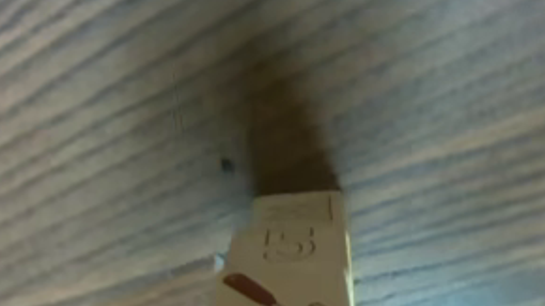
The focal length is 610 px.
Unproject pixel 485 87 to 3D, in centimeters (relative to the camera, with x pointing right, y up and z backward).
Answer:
(6.5, 2.0, -18.7)

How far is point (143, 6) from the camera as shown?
186 millimetres

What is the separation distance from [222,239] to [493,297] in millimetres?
96

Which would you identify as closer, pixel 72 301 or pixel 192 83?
pixel 192 83

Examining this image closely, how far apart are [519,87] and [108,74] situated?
12.6cm

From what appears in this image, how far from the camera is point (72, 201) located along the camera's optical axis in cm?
20.6

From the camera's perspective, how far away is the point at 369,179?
19.7 centimetres

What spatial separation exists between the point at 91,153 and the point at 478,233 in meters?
0.130

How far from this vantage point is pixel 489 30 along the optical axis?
0.597 ft

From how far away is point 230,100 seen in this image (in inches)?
7.59

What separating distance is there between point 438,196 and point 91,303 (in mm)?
128

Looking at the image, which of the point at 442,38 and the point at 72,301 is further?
the point at 72,301

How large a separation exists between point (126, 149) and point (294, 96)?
0.185 feet

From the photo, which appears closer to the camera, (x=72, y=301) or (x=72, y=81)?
(x=72, y=81)

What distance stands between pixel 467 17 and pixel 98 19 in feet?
0.356

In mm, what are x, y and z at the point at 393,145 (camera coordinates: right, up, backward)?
(38, 2, -193)

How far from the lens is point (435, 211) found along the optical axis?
0.652ft

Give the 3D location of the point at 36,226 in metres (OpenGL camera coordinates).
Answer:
(-0.081, -0.025, -0.209)

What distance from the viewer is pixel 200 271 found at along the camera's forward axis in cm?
21.0

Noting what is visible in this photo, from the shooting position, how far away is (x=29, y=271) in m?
0.214

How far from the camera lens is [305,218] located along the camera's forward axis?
6.87 inches
